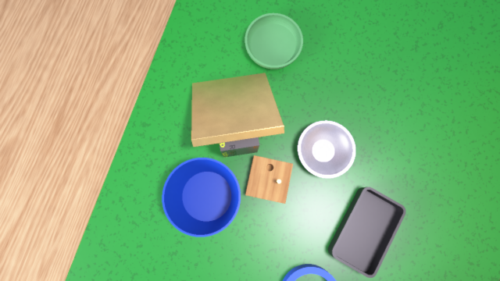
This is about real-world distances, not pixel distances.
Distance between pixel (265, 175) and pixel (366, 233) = 8 in
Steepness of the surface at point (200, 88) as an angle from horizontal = 41°
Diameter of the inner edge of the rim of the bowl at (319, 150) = 4 in
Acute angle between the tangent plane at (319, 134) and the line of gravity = 63°
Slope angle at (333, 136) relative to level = 27°
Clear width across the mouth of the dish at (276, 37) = 4 in
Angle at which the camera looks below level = 81°
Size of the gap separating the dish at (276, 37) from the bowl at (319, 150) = 5 in
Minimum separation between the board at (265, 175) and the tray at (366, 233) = 4 in
